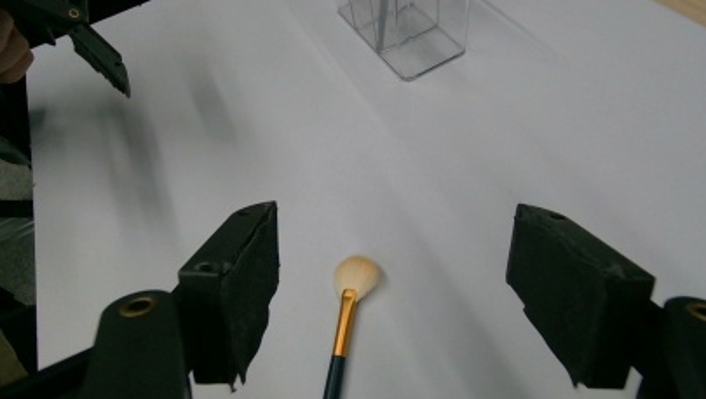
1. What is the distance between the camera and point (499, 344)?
roughly 7.4 in
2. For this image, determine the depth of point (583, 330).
roughly 2.8 in
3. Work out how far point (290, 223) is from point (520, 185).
roughly 5.8 in
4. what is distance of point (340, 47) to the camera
roughly 13.0 in
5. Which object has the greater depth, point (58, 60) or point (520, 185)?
point (58, 60)
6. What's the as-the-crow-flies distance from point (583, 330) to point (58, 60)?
roughly 20.1 in
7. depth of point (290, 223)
roughly 9.7 in
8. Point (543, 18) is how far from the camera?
roughly 12.1 in
